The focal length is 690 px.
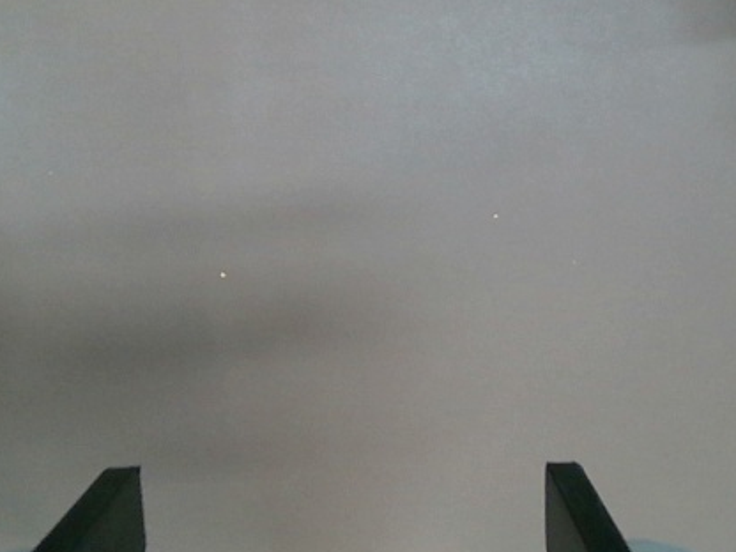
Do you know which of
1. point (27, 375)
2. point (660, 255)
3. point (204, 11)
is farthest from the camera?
point (27, 375)

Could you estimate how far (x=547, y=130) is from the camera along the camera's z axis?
57.5 centimetres

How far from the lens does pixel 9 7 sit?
1.844 feet

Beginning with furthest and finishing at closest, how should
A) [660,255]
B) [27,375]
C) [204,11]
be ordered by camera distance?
[27,375] > [660,255] > [204,11]

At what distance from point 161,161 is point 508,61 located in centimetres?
30.8

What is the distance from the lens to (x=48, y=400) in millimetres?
642

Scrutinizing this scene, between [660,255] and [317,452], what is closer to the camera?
[660,255]

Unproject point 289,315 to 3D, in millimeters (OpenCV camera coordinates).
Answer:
(-70, 34, 618)

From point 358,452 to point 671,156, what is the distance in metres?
0.386

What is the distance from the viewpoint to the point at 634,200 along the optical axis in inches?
23.10

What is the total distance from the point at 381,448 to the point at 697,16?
0.470m

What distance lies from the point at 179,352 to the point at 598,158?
40.9 centimetres

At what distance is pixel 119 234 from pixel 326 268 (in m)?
0.183

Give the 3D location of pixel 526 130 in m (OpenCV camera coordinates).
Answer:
(0.136, -0.125, 0.576)

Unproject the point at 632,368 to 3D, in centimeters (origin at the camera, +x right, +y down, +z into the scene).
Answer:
(24.1, 8.4, 62.2)

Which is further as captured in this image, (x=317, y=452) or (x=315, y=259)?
(x=317, y=452)

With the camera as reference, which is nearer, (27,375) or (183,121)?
(183,121)

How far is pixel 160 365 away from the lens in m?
0.631

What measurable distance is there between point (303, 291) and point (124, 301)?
0.160 meters

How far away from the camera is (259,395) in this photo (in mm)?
636

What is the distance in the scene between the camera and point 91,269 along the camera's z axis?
612mm

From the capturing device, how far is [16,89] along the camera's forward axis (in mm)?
577

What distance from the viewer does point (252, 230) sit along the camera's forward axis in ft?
1.971
